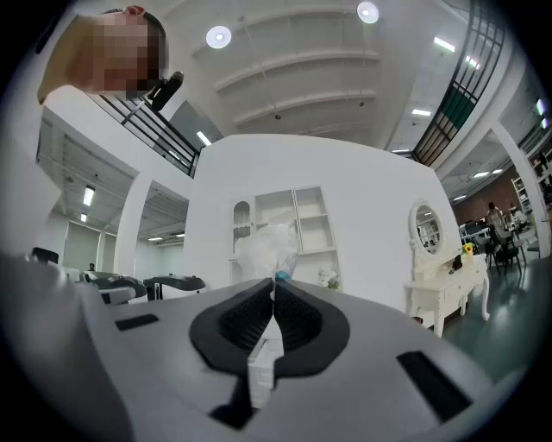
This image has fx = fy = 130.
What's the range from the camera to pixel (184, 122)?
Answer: 342 centimetres
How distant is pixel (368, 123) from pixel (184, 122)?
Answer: 702 centimetres
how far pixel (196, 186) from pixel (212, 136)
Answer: 281 centimetres
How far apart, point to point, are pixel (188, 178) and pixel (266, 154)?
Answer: 162 centimetres
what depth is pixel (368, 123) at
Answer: 392 centimetres
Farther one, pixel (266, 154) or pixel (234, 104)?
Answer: pixel (234, 104)
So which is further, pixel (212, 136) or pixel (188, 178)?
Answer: pixel (212, 136)
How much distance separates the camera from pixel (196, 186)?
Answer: 221 centimetres
